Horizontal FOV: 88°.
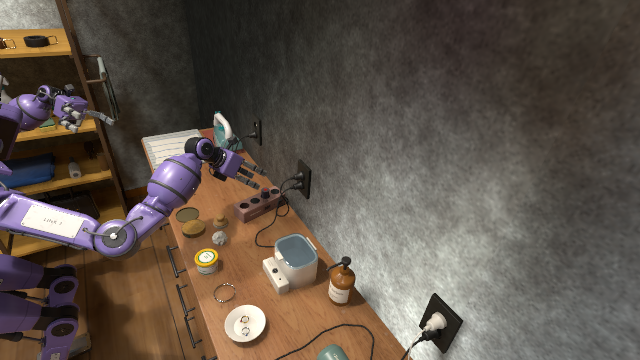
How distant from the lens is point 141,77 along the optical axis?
7.118ft

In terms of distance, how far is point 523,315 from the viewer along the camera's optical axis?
0.585 m

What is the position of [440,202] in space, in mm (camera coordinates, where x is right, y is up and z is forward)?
(247, -46, 686)

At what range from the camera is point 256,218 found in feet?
4.214

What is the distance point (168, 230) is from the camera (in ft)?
5.733

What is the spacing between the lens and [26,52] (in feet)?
4.745

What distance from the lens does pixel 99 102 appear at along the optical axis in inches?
83.45

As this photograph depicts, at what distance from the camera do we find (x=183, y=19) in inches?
83.57

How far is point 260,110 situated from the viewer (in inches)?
55.93

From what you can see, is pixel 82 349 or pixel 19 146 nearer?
pixel 82 349

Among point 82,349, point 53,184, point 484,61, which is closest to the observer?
point 484,61

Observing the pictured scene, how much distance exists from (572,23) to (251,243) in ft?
3.370

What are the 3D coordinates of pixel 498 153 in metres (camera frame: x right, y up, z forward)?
(0.295, 0.044, 0.553)

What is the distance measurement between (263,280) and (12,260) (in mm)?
991

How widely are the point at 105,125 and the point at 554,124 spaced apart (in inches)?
97.46

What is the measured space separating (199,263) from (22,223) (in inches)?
17.14

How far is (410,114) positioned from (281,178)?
31.33 inches

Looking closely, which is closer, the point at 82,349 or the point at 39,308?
the point at 39,308

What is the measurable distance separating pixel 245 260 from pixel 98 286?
1.320 meters

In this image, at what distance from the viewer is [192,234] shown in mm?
1162

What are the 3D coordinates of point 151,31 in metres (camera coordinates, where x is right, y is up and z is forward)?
(-1.040, 0.916, 2.066)

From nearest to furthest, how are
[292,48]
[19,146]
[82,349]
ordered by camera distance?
1. [292,48]
2. [82,349]
3. [19,146]
